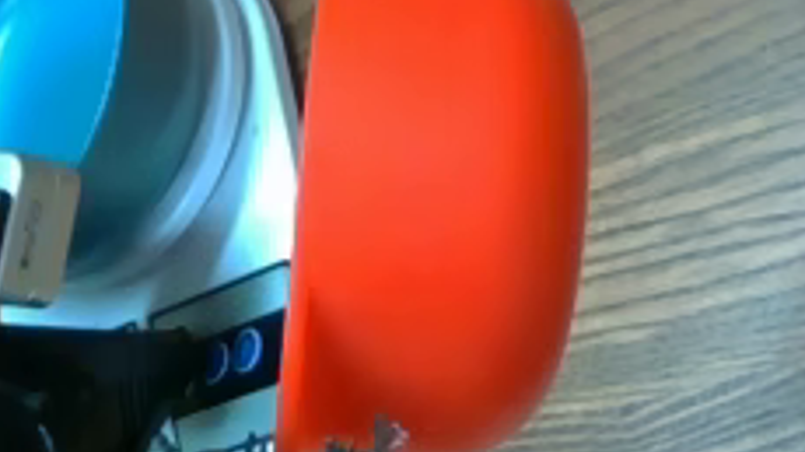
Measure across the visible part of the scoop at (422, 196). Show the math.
Actual span ≈ 2.8 cm
Opposite edges: (303, 187), (585, 210)
Span in pixels = √((585 − 303)² + (210 − 187)²) = 283 px
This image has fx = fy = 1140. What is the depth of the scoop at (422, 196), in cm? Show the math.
Distance from the camera = focal length × actual span / span in pixels = 1140 × 2.8 / 283 = 11.3 cm
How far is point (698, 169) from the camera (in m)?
0.340
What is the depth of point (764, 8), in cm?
34.1
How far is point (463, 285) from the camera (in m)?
0.106
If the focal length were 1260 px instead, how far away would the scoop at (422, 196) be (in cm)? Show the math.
Distance from the camera = focal length × actual span / span in pixels = 1260 × 2.8 / 283 = 12.5 cm
